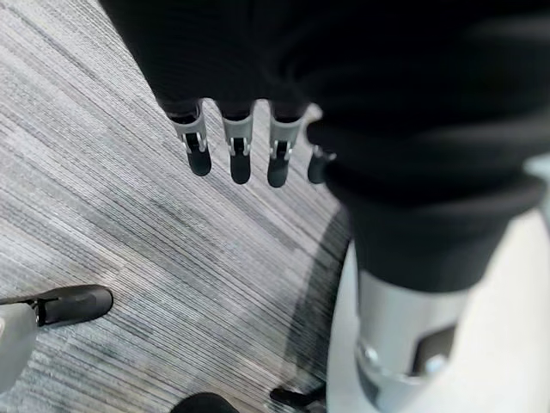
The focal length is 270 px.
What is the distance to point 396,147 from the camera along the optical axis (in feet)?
0.164

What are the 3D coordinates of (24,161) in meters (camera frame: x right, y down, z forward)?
(-0.431, -0.102, 0.447)

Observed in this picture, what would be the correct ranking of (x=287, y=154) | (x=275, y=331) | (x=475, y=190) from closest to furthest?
(x=475, y=190) → (x=287, y=154) → (x=275, y=331)

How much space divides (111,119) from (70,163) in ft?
0.367

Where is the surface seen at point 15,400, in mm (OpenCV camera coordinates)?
(-410, 275, 403)

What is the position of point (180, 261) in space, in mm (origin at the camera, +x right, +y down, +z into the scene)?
(-203, 80, 541)

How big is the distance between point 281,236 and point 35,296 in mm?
466

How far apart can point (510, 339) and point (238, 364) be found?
1.581 ft

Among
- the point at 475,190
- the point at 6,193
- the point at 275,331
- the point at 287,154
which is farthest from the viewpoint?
the point at 275,331

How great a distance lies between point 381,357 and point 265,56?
0.085 metres

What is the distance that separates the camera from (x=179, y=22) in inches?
2.53

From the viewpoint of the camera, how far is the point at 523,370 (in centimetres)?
40.4

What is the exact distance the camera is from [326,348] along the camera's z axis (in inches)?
27.05

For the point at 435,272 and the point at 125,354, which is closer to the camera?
the point at 435,272

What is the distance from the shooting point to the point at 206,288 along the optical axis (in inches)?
21.99

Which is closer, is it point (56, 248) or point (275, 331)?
point (56, 248)

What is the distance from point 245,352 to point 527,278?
21.37 inches

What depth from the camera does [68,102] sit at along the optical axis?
48.5 cm

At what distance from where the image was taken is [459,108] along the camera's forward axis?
0.144 feet

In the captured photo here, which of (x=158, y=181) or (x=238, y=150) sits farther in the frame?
(x=158, y=181)

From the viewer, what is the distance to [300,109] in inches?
4.79

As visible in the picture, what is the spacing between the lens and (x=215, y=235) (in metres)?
0.582

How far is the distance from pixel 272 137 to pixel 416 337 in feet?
0.396
